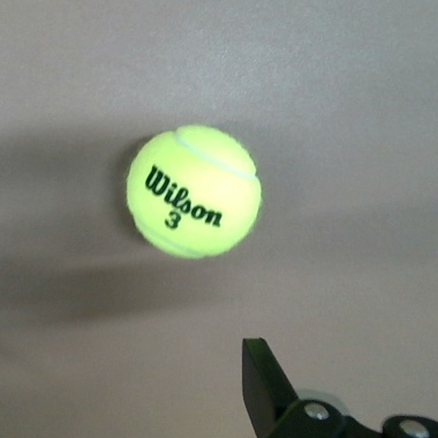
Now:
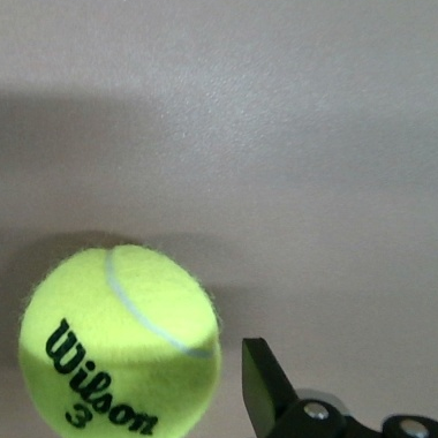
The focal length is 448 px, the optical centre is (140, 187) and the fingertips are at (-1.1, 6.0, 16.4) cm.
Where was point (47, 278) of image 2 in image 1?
[138, 153]
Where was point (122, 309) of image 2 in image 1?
[189, 152]
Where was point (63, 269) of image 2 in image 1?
[147, 144]
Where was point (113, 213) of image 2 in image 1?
[173, 113]
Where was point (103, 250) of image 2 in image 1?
[171, 131]
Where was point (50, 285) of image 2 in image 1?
[140, 154]
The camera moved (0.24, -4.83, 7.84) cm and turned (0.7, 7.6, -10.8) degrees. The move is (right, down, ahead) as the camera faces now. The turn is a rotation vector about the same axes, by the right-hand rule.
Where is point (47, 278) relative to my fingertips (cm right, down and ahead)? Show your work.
Same point in image 1: (138, 153)
Lens distortion: small
Corrected for the turn = (138, 153) rotated by (-0.7, -7.6, 10.8) degrees = (85, 153)
Disparity in y = 153 - 278 = -125 px
Pixels from centre = 153 - 187 = -34 px
Depth = (focal length * move down - pixels from centre * move ahead) / disparity = (448 * (-4.83) - (-34) * 7.84) / (-125) = (-2163.84 - (-266.56)) / (-125) = -1897.28 / (-125) = 15.2 cm
Right of the camera = (x - centre x) * depth / focal length = (47 - 140) * 15.2 / 448 = -3.2 cm
Down from the camera = (y - centre y) * depth / focal length = (278 - 187) * 15.2 / 448 = 3.1 cm
From the fingertips = (right, down, depth) - fingertips = (-3.2, 3.1, 15.2) - (-1.1, 6.0, 16.4) = (-2.1, -2.9, -1.2) cm
Between the fingers? no
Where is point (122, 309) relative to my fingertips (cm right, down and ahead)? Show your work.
Same point in image 1: (189, 152)
Lens distortion: small
Corrected for the turn = (189, 152) rotated by (-0.7, -7.6, 10.8) degrees = (135, 162)
Disparity in y = 162 - 309 = -147 px
Pixels from centre = 162 - 187 = -25 px
Depth = (focal length * move down - pixels from centre * move ahead) / disparity = (448 * (-4.83) - (-25) * 7.84) / (-147) = (-2163.84 - (-196)) / (-147) = -1967.84 / (-147) = 13.4 cm
Right of the camera = (x - centre x) * depth / focal length = (122 - 140) * 13.4 / 448 = -0.5 cm
Down from the camera = (y - centre y) * depth / focal length = (309 - 187) * 13.4 / 448 = 3.6 cm
From the fingertips = (right, down, depth) - fingertips = (-0.5, 3.6, 13.4) - (-1.1, 6.0, 16.4) = (0.6, -2.4, -3.0) cm
Between the fingers? no
